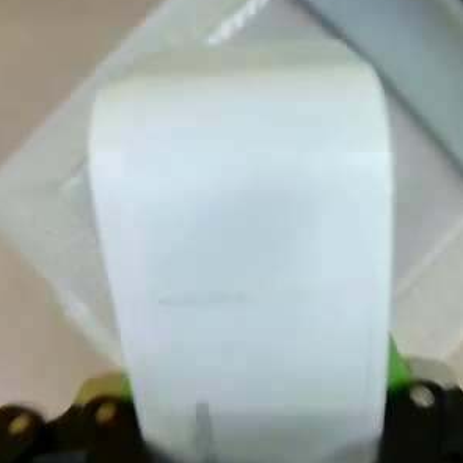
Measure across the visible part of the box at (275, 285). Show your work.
Actual size ≈ 4.6 cm
Endpoints: (110, 296), (391, 278)
Size in the image = √((391 − 110)² + (296 − 278)²) = 282 px
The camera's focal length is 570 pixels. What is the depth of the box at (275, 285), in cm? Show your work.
Depth = focal length × actual size / size in the image = 570 × 4.6 / 282 = 9.3 cm
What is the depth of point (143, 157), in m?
0.084
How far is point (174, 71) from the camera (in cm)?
9.3
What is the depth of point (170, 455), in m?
0.099
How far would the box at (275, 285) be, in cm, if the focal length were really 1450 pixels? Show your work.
Depth = focal length × actual size / size in the image = 1450 × 4.6 / 282 = 23.7 cm
